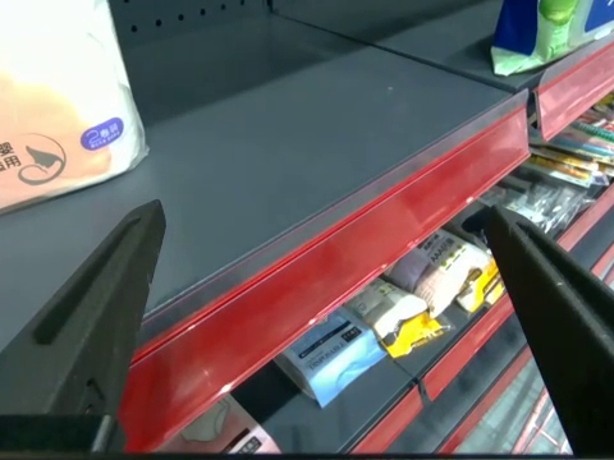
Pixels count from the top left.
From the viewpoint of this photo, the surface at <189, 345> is 17.0 centimeters away.
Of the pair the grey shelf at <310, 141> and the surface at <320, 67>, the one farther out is the surface at <320, 67>.
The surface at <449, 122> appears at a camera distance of 27.6 centimeters.
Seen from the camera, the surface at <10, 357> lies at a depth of 7.2 centimeters.
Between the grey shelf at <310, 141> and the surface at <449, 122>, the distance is 9.4 centimeters.
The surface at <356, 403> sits 56.3 centimeters from the camera.
